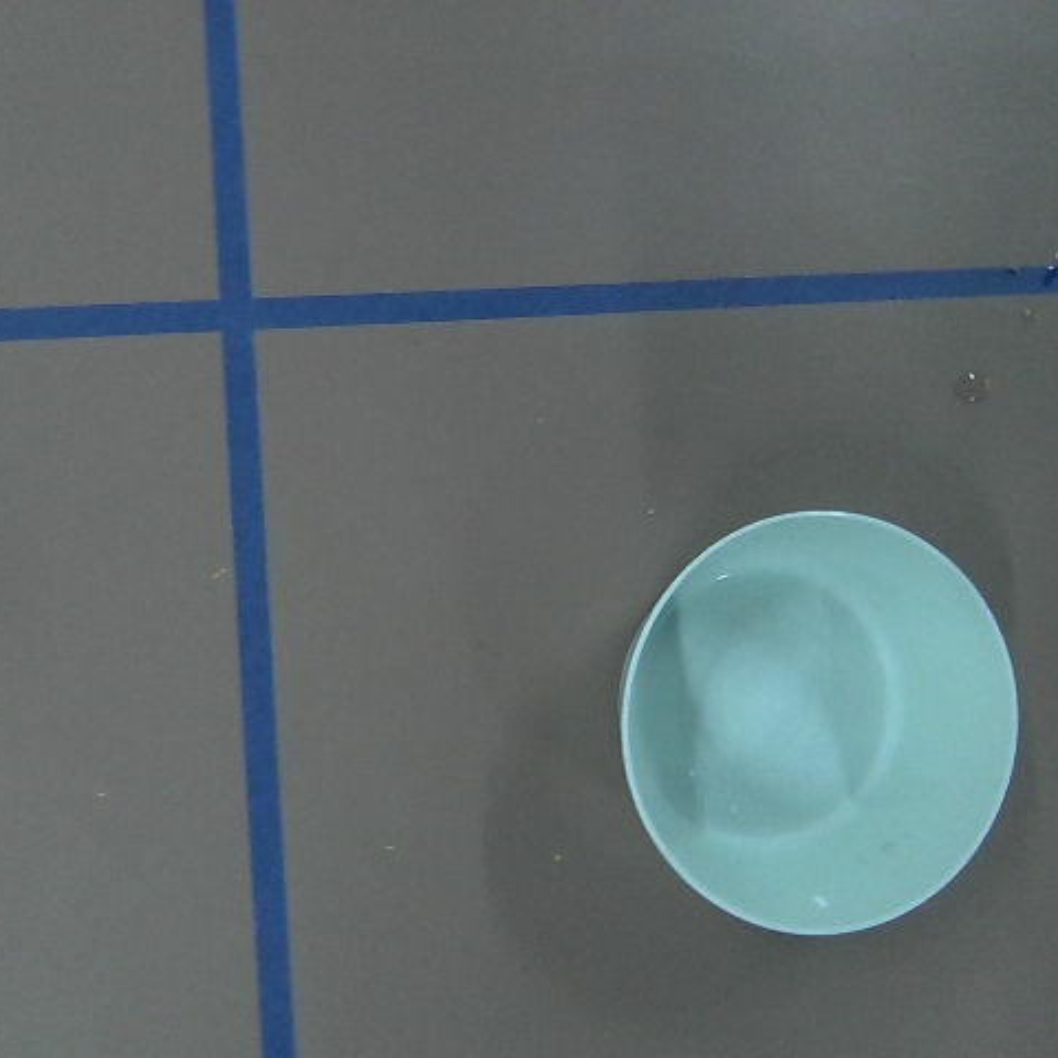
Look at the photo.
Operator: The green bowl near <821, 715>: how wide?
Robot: Approx. 12.3cm.
